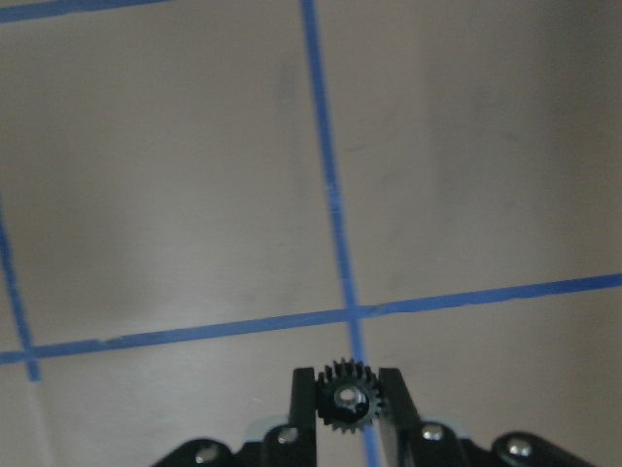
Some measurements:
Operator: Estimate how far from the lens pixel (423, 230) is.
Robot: 0.331 m
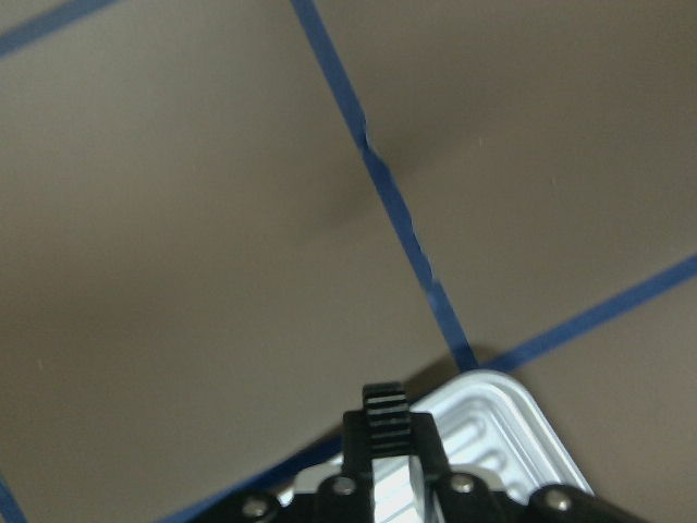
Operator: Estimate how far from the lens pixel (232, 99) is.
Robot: 0.245 m
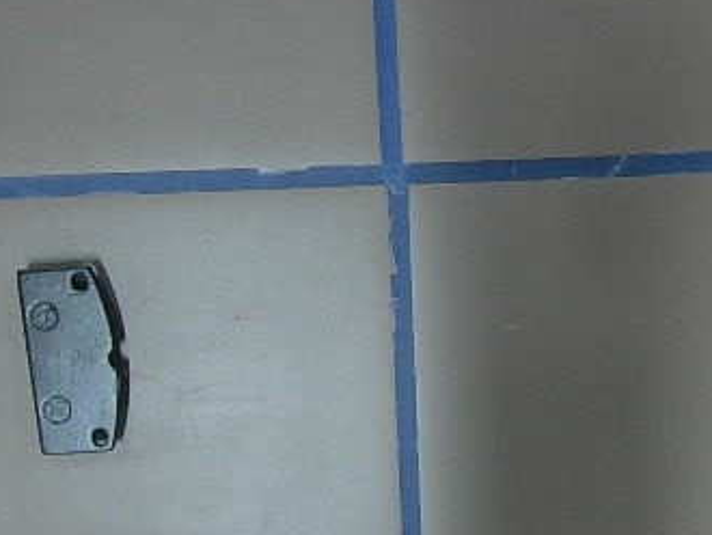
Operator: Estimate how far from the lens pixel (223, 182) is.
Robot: 0.478 m
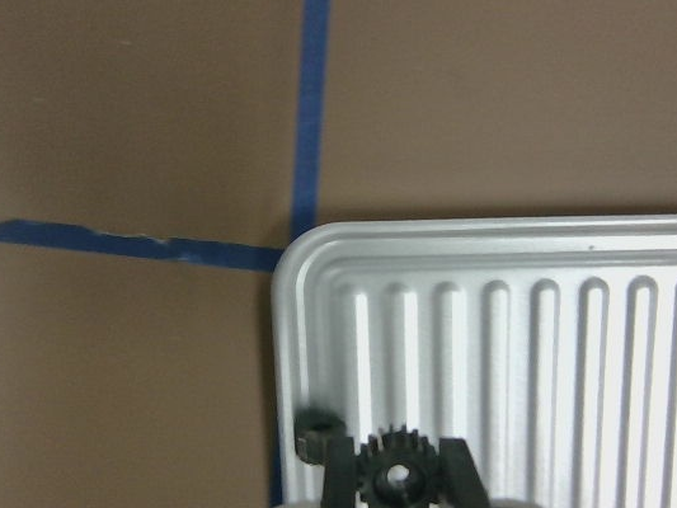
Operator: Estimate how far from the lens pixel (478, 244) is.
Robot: 0.235 m
